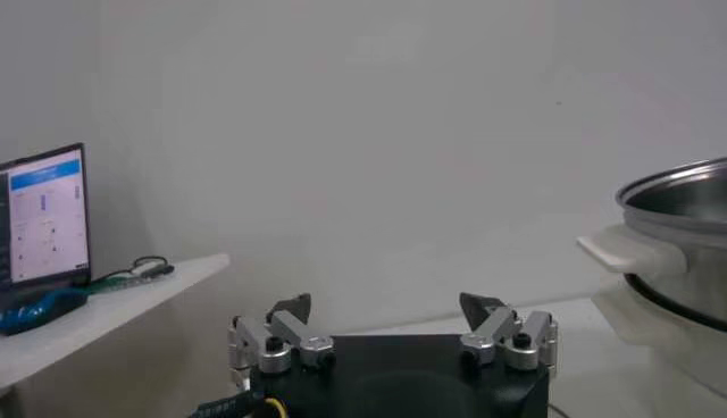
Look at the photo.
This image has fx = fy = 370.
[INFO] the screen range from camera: 68.9 cm.
